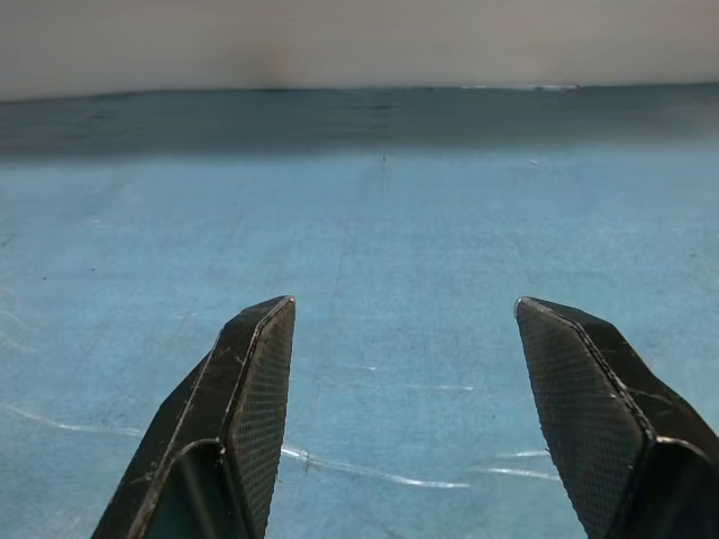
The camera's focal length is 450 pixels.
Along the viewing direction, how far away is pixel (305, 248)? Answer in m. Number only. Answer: 0.258
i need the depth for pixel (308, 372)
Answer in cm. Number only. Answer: 18.6
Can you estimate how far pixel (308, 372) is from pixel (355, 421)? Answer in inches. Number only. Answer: 1.2
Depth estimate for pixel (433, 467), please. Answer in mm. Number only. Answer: 151
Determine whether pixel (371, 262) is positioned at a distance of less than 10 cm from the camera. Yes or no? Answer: No
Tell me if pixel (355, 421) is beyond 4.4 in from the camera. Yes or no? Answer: Yes
